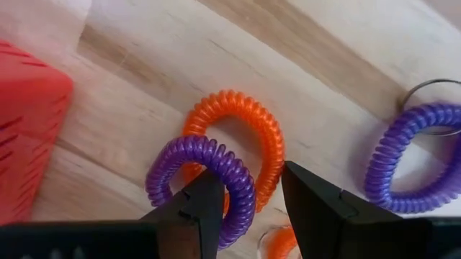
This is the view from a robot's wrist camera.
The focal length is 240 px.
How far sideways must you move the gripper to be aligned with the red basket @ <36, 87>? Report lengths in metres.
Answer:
Roughly 0.075 m to the left for the red basket @ <36, 87>.
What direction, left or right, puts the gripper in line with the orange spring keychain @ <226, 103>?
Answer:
Going by the photo, left.
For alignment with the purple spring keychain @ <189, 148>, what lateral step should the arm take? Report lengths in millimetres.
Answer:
Roughly 28 mm to the left for the purple spring keychain @ <189, 148>.
